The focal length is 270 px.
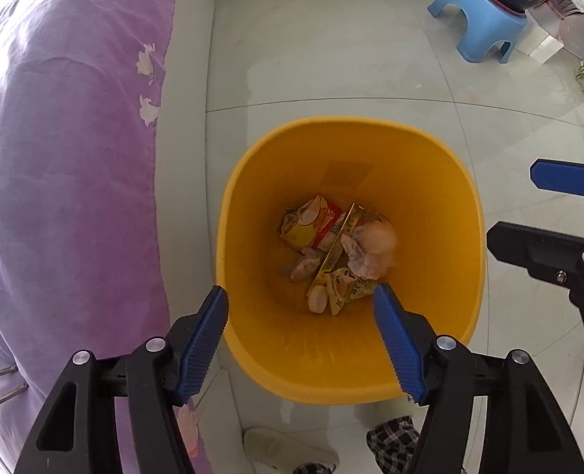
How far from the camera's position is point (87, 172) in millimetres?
135

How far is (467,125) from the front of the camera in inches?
22.73

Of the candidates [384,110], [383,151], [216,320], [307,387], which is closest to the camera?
[216,320]

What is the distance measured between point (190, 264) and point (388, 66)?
66.7 centimetres

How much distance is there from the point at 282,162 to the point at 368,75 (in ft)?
1.73

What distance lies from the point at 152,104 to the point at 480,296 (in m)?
0.33

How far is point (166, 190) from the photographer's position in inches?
14.20

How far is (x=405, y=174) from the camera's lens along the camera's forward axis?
25.5cm

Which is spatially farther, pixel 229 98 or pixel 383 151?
pixel 229 98

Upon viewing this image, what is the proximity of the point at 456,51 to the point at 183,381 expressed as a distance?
979 mm

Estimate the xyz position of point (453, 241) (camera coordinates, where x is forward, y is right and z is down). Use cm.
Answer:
(22.7, 15.2, 0.6)

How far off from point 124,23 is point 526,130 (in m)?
1.00

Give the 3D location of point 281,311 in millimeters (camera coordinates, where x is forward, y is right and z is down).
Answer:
(356, -15, 100)

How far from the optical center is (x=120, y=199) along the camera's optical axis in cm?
16.5

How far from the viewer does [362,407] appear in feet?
1.77

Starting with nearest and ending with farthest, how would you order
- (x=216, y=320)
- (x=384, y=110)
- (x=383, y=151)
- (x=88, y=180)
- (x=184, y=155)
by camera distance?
(x=216, y=320) < (x=88, y=180) < (x=383, y=151) < (x=184, y=155) < (x=384, y=110)

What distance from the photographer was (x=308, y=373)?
20.6cm

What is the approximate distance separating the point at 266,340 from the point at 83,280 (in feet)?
0.52

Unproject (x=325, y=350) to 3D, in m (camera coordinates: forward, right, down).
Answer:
(0.266, 0.034, 0.118)

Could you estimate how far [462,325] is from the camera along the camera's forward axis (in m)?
0.19

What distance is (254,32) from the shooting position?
1.944 ft

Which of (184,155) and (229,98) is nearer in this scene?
(184,155)

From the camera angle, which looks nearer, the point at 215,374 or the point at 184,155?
the point at 184,155
